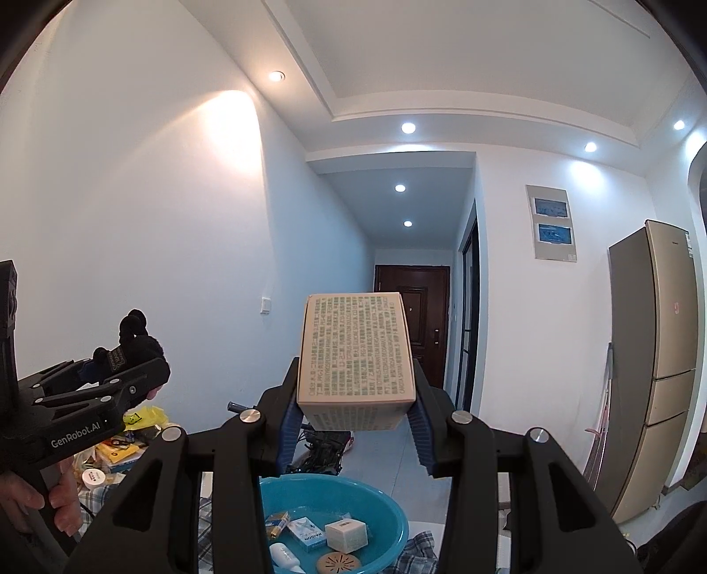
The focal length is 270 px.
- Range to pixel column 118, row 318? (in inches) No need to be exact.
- About 25 inches.
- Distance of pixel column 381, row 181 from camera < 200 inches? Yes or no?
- Yes.
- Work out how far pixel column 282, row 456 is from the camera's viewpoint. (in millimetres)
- About 66 millimetres.
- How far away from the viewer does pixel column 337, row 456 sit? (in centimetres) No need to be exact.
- About 142 centimetres.
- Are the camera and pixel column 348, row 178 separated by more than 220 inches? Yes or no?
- No.
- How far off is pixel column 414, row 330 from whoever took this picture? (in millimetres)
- About 4081 millimetres.
